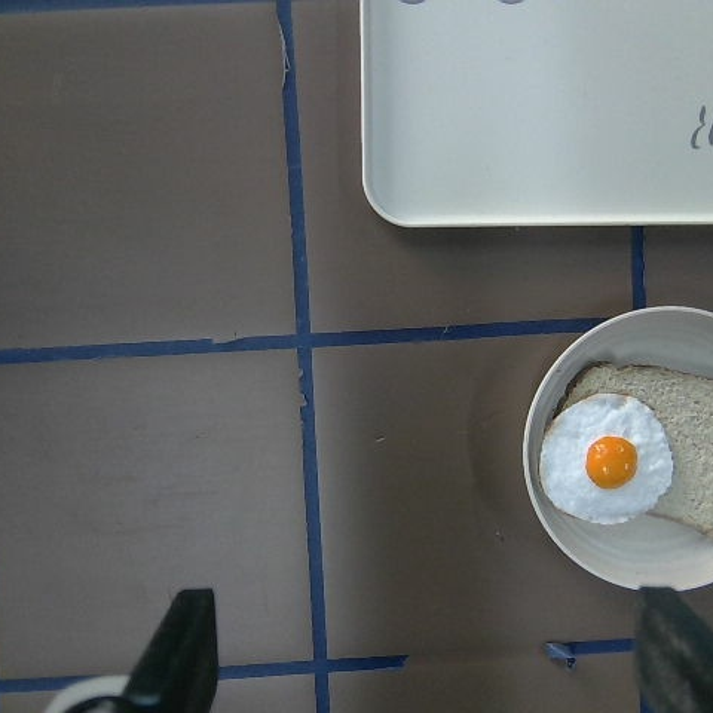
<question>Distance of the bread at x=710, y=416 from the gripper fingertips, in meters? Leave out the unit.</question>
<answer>0.393</answer>
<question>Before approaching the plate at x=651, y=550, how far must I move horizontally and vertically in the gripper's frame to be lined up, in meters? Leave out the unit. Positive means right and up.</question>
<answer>[0.193, -0.116]</answer>
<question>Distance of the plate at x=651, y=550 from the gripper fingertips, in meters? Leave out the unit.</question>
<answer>0.395</answer>
